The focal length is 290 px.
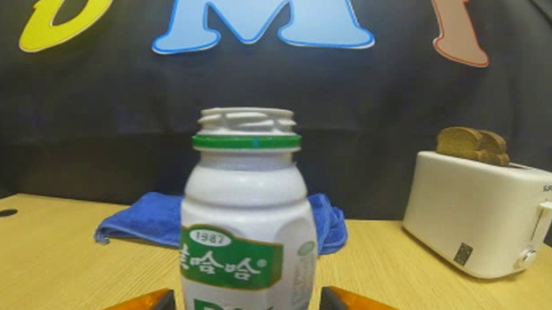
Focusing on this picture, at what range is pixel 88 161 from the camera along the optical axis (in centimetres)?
49.9

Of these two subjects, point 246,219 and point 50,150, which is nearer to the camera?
point 246,219

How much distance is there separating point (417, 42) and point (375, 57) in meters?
0.09

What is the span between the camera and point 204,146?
10.6 cm

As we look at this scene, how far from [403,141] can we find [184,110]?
0.35 meters

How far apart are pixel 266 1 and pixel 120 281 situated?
19.25 inches

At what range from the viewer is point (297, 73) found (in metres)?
0.44

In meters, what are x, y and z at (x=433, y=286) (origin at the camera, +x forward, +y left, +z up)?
(0.216, -0.151, -0.125)

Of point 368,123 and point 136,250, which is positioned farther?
point 368,123

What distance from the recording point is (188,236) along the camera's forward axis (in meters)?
0.10

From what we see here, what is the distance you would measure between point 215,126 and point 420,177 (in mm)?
305

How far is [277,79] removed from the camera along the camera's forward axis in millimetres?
445

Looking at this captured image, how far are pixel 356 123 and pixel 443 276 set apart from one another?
0.28 meters

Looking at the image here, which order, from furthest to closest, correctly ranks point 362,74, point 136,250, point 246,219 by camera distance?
point 362,74
point 136,250
point 246,219

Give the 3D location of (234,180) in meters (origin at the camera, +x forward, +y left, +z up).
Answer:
(0.102, 0.015, -0.010)

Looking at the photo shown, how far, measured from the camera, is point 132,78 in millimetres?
465

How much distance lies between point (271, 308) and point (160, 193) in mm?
437

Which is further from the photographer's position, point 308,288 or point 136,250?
point 136,250

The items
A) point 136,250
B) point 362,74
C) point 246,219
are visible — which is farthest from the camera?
point 362,74

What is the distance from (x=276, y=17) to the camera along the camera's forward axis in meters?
0.43

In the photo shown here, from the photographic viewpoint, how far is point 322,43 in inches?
16.86

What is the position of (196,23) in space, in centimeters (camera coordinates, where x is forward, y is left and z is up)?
(44.0, 12.1, 26.0)

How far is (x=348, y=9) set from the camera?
0.42 m
